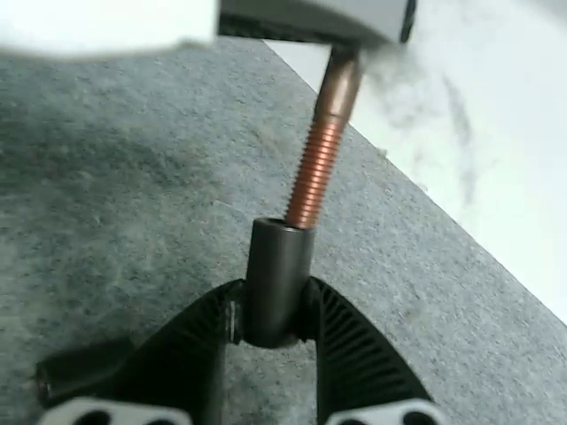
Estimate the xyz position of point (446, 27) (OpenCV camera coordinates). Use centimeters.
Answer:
(16.0, -19.6, 42.3)

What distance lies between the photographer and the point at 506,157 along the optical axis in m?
0.42

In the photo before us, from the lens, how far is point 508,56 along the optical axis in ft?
1.29

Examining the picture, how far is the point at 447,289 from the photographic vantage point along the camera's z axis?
35.3 cm

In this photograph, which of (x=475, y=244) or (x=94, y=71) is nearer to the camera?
(x=94, y=71)

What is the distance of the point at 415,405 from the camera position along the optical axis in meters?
0.07

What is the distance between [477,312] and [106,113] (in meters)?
0.34

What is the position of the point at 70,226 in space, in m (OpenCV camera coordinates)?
(-0.118, 0.007, 0.211)

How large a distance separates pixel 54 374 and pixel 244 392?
0.08m

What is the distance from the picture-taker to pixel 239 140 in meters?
0.36

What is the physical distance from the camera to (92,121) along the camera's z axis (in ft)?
0.91

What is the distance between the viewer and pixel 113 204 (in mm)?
235

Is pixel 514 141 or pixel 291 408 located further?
pixel 514 141

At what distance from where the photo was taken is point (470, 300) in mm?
359

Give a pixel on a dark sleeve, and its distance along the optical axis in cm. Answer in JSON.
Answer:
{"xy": [278, 261], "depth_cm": 11.0}

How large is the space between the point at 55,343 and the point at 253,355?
9.1 centimetres

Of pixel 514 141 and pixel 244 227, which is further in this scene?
pixel 514 141

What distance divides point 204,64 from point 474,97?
11.40 inches
